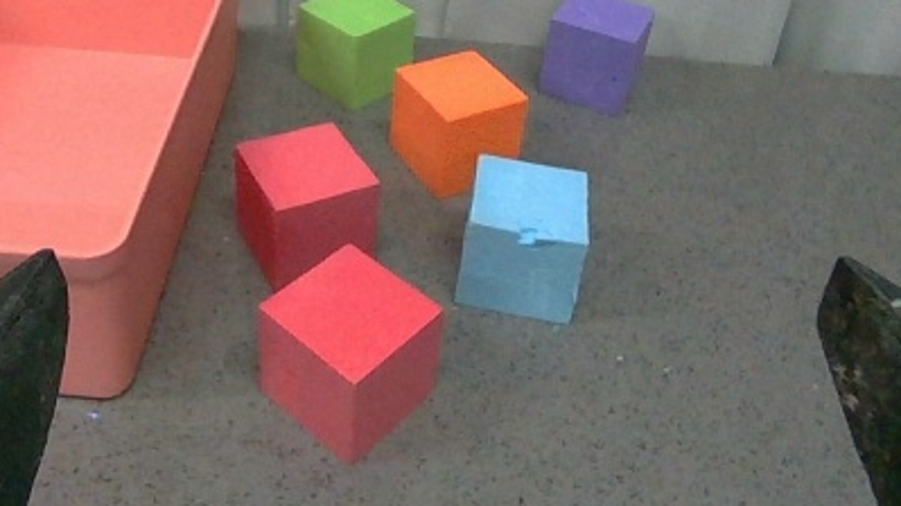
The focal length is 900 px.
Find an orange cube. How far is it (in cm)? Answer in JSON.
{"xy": [457, 109], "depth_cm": 53.2}
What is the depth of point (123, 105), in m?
0.62
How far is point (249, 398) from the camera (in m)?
0.42
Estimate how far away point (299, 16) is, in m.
0.64
